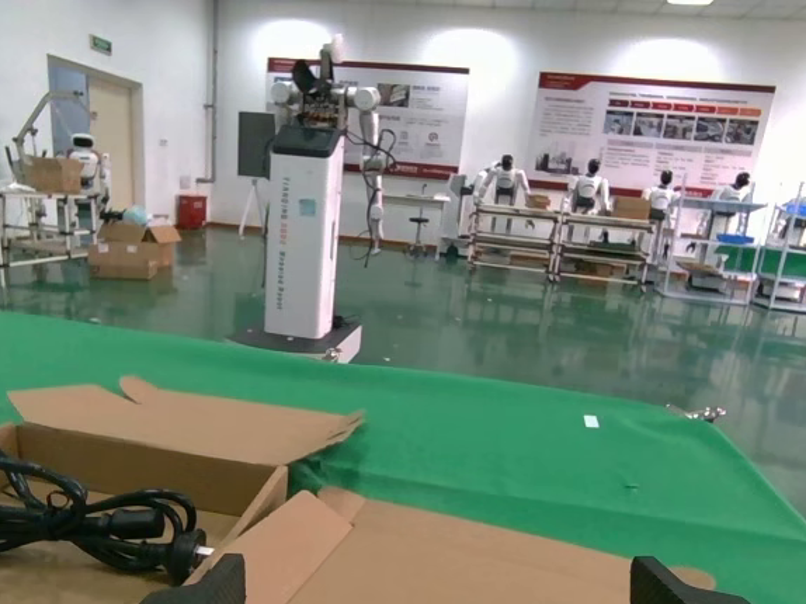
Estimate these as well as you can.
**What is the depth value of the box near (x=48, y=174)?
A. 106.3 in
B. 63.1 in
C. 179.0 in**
C

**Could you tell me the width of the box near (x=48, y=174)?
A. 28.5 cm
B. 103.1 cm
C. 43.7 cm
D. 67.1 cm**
A

